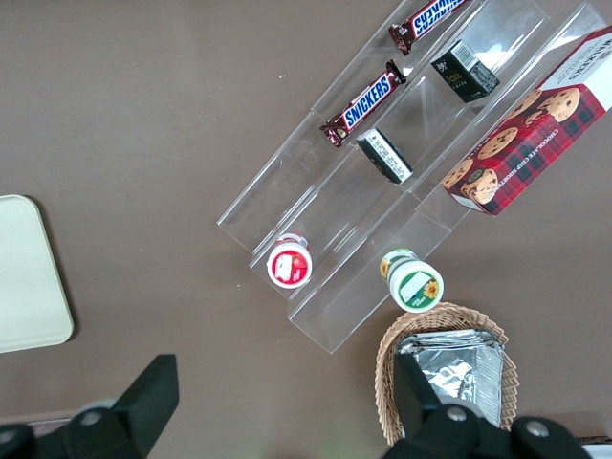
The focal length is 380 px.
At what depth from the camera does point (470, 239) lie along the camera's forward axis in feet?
2.05

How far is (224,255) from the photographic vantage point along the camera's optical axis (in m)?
0.62

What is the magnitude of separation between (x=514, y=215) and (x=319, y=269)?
32.8 centimetres

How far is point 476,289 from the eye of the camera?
0.64 metres

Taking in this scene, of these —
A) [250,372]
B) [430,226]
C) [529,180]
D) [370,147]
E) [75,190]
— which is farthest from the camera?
[250,372]

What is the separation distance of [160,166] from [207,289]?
8.30 inches

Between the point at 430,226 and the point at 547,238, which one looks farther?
the point at 547,238

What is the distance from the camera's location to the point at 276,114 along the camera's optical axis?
584 mm

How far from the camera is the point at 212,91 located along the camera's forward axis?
575 mm

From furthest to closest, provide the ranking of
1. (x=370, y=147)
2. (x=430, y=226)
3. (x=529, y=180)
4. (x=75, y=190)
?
(x=75, y=190) → (x=430, y=226) → (x=370, y=147) → (x=529, y=180)

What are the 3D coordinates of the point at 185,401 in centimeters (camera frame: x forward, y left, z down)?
(66.3, 22.1, 30.4)

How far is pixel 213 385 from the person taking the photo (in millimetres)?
662

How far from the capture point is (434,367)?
61.8 cm

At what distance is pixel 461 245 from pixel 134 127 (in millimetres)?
550

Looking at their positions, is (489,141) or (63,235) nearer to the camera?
(489,141)

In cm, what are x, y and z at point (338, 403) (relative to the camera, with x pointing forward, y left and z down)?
(67.3, -4.6, 31.2)

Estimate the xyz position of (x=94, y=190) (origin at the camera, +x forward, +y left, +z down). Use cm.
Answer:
(59.9, 34.2, -5.6)

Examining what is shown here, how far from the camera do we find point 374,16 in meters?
0.56

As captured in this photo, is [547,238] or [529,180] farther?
[547,238]

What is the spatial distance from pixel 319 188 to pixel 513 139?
0.29 meters

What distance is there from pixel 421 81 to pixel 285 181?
253 millimetres

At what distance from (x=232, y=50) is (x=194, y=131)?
0.436 ft

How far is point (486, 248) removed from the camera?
62.8 centimetres
